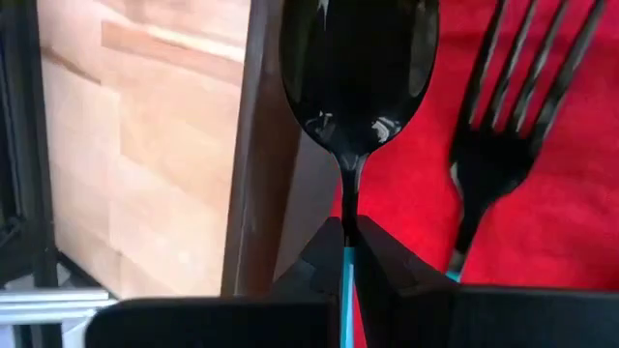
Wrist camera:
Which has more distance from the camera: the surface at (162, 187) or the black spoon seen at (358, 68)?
the surface at (162, 187)
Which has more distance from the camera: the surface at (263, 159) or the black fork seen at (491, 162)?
the surface at (263, 159)
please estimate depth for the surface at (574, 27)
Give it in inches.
3.3 inches
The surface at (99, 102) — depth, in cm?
23.8 centimetres
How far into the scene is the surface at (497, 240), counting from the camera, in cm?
10.9 centimetres
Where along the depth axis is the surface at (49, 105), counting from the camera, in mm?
270 millimetres
